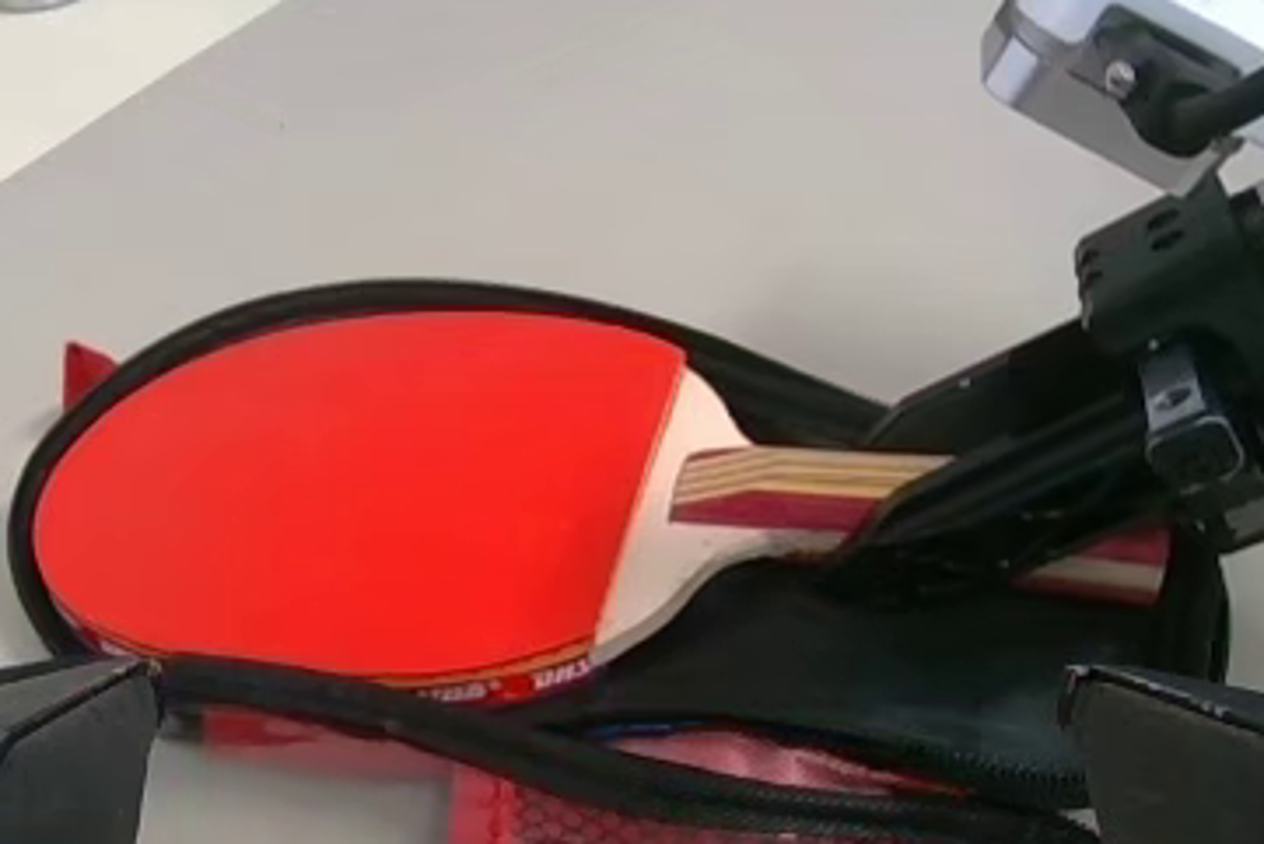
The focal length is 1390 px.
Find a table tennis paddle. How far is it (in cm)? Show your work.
Position in the image: (460, 506)
Edges: (36, 506), (873, 506)
Size in pixels = 873 - 36 = 837 px
True size ≈ 18.8 cm
Depth = focal length * true size / size in pixels = 1390 * 18.8 / 837 = 31.2 cm
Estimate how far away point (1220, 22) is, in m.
0.20
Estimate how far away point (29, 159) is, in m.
0.53
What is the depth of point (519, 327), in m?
0.36
